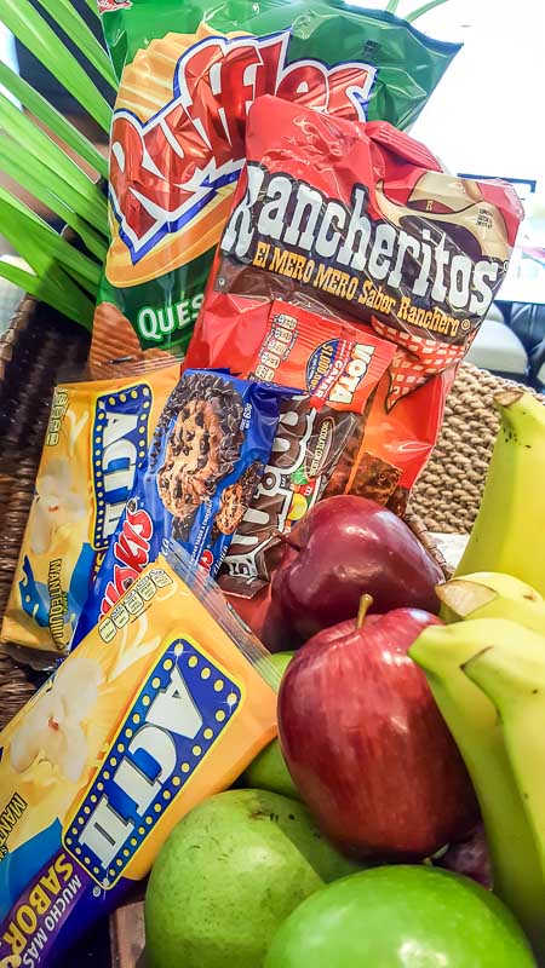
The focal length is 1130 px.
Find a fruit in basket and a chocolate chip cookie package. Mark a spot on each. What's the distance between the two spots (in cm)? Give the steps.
Fruit in basket: at (373, 742), depth ≈ 35.3 cm
Chocolate chip cookie package: at (191, 479), depth ≈ 46.2 cm
Offset in the image plane ≈ 10.5 cm
Depth offset = 46.2 − 35.3 = 10.9 cm
Straight-line distance = √(offset in the image plane² + depth offset²) = √(10.5² + 10.9²) = 15.1 cm
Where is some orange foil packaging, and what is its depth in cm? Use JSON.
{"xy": [360, 268], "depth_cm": 48.8}
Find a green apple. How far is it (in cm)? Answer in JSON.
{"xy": [271, 755], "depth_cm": 41.9}
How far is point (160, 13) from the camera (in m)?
0.504
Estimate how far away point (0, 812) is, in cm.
44.3
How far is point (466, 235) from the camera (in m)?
0.496
